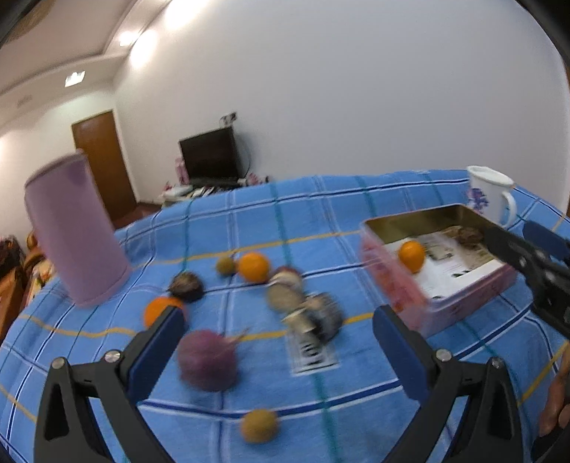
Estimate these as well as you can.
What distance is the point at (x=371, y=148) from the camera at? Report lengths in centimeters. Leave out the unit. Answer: 122.3
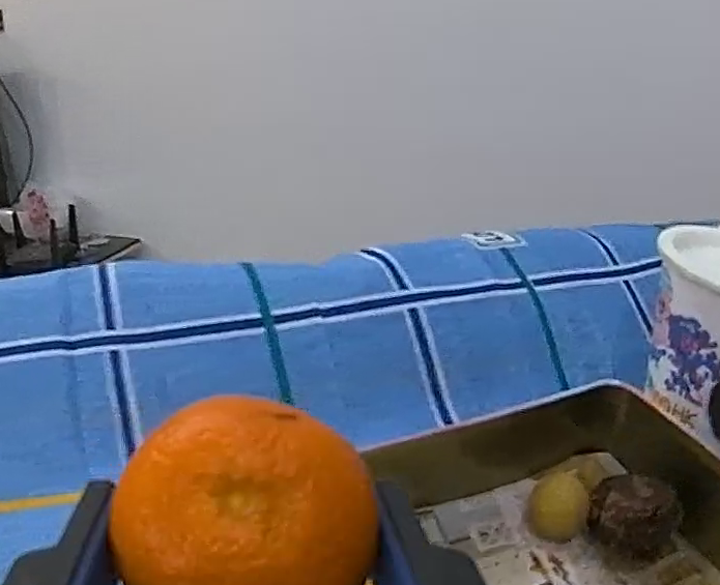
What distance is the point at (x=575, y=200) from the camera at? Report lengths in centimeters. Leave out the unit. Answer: 118.8
